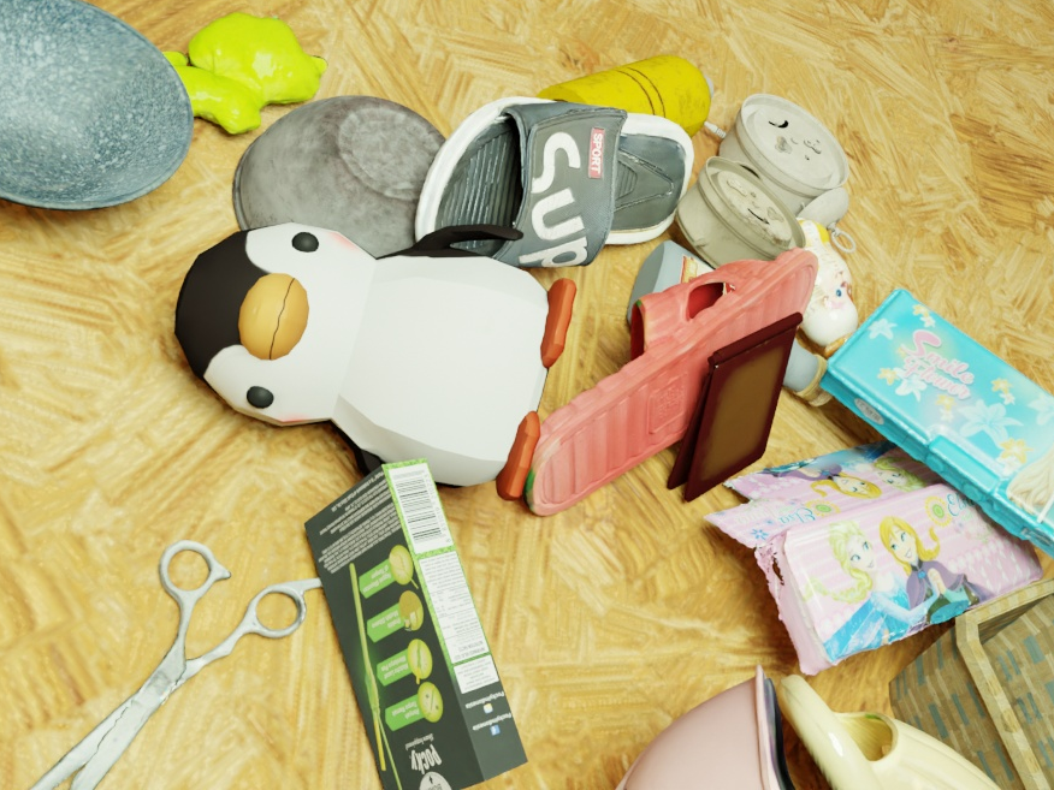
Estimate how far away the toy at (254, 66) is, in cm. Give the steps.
Endpoints: (194, 115), (309, 54)
Actual size ≈ 7.8 cm
Size in the image = √((309 - 194)² + (115 - 54)²) = 130 px
Focal length ≈ 1100 px
Distance = focal length · actual size / size in the image = 1100 · 7.8 / 130 = 66.0 cm
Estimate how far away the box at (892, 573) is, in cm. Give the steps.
Endpoints: (793, 648), (1034, 551)
Actual size ≈ 17.1 cm
Size in the image = √((1034 - 793)² + (648 - 551)²) = 260 px
Distance = focal length · actual size / size in the image = 1100 · 17.1 / 260 = 72.3 cm
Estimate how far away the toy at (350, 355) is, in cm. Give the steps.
Endpoints: (175, 330), (568, 330)
Actual size ≈ 20.9 cm
Size in the image = 568 - 175 = 393 px
Distance = focal length · actual size / size in the image = 1100 · 20.9 / 393 = 58.5 cm
